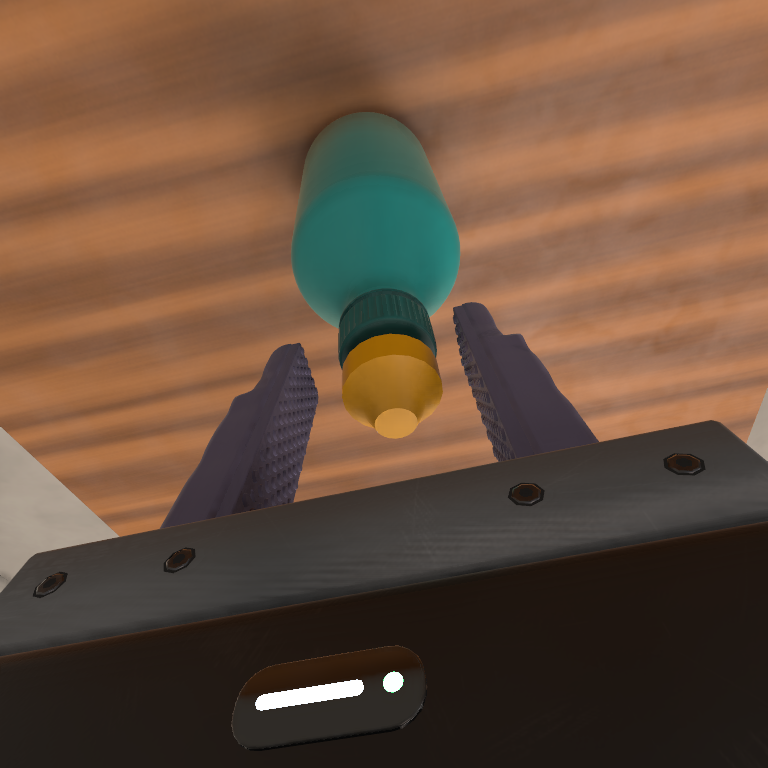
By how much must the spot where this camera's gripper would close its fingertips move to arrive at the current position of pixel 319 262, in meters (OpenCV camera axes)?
(-0.024, -0.035, 0.003)

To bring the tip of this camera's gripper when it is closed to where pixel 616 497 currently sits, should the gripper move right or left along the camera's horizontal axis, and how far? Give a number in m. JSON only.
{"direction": "right", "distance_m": 0.030}

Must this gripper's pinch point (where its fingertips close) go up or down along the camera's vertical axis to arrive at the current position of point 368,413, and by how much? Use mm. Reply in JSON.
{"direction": "down", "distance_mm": 19}

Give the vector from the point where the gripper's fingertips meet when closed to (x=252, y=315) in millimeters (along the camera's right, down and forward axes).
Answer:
(-90, -36, 158)

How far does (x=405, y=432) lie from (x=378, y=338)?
1.11 inches

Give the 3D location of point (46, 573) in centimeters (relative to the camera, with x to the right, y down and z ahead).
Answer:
(-5.2, 2.9, 7.7)

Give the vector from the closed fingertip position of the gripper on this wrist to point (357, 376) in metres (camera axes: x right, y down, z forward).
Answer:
(-0.007, 0.009, -0.045)

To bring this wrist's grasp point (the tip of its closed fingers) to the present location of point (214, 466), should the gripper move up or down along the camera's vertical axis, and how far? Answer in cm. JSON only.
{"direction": "down", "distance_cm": 3.0}

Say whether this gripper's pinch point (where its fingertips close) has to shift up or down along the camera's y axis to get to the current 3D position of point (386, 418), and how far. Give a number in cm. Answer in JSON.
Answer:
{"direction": "down", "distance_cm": 2.1}

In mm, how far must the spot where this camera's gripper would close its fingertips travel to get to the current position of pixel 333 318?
29

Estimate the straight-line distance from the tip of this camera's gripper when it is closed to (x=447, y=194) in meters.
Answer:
0.157

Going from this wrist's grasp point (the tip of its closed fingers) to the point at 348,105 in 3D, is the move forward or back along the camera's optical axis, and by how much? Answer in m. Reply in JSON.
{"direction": "forward", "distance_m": 0.078}

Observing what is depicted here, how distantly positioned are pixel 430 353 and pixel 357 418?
2.9 centimetres

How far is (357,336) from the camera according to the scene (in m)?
0.154

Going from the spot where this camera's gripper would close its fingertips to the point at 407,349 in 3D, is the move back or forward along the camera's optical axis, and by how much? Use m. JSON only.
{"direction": "back", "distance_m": 0.045}

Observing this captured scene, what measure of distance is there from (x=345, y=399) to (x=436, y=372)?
0.091 feet

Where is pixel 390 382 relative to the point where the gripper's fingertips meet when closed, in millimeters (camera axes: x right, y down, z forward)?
(2, 11, -48)

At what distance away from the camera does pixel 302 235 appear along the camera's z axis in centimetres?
19.3

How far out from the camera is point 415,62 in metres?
0.253

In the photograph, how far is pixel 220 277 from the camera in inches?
12.73
